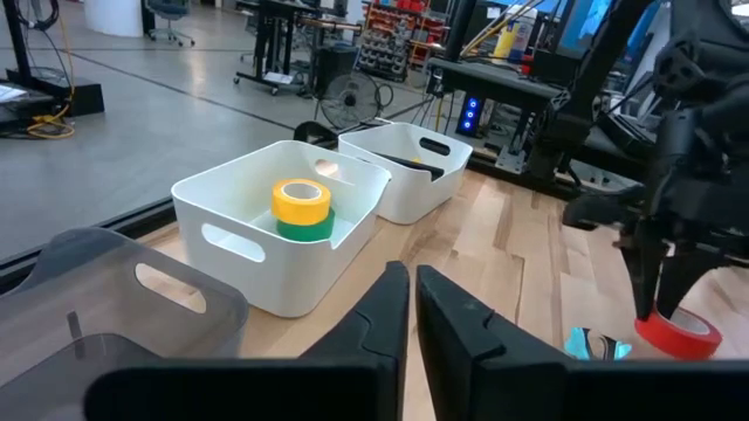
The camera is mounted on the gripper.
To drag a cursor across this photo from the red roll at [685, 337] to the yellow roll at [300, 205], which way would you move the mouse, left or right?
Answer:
left
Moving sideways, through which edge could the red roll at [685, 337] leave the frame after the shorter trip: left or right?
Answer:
right
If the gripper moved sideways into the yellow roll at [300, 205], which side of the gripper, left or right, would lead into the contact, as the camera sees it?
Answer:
left
